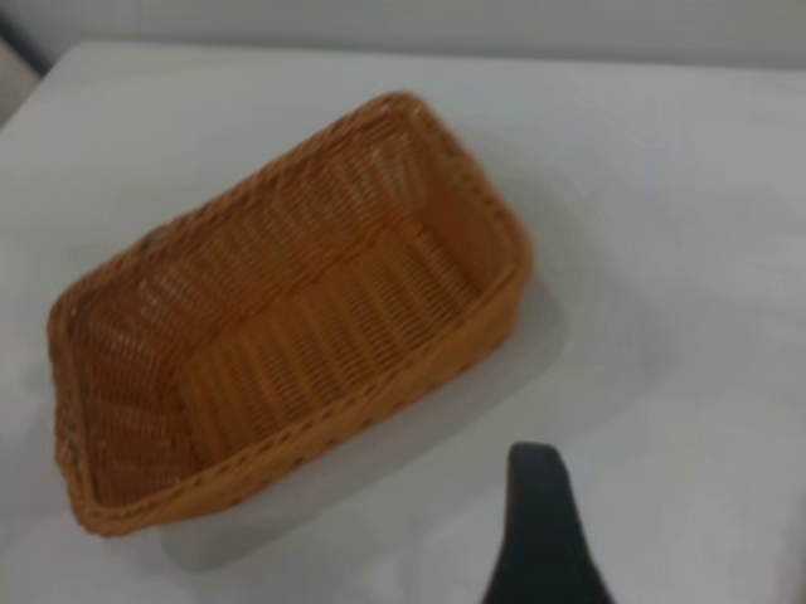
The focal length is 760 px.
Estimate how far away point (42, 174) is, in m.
0.74
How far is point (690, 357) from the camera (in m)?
0.42
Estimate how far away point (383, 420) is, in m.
0.46
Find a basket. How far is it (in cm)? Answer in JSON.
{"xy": [278, 320], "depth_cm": 53.5}
